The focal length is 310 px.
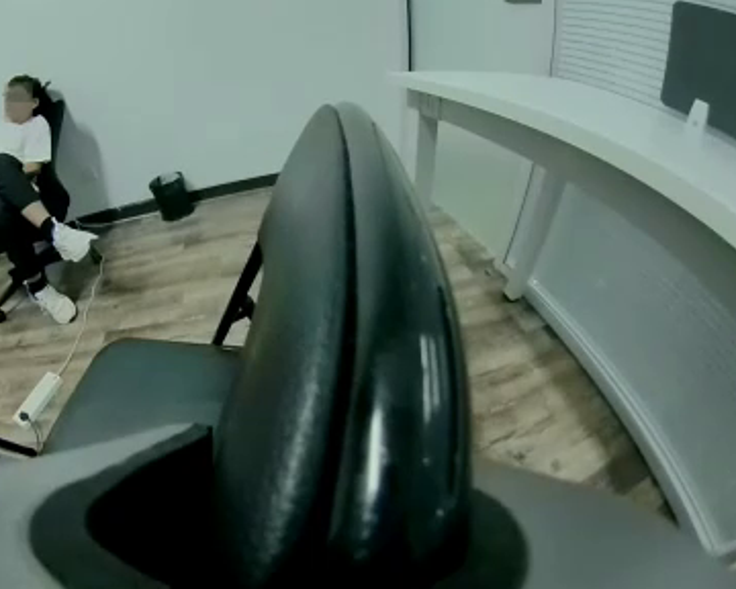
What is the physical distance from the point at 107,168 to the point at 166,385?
180.8cm

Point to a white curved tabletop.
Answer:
[638, 144]

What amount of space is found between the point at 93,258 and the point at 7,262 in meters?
0.911

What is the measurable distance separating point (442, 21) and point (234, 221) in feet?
4.783

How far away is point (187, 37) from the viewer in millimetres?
1118

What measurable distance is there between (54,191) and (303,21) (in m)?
1.626

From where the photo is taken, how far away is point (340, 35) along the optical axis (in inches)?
55.90

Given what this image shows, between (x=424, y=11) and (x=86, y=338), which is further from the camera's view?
(x=424, y=11)

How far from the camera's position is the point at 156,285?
1166 mm

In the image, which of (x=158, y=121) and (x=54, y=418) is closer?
(x=54, y=418)

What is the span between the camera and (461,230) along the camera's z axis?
1.551 metres

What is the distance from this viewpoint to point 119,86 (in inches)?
43.75

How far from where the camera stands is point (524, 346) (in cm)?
105.8

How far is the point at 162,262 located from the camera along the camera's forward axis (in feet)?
4.198

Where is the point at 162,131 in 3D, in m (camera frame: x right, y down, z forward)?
(-1.138, -0.963, 1.377)

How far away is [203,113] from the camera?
1.414 m

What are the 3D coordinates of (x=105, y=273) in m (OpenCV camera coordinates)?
(-1.319, -0.099, 1.196)

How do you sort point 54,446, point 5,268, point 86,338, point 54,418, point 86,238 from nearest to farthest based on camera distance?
point 54,446, point 54,418, point 86,238, point 86,338, point 5,268
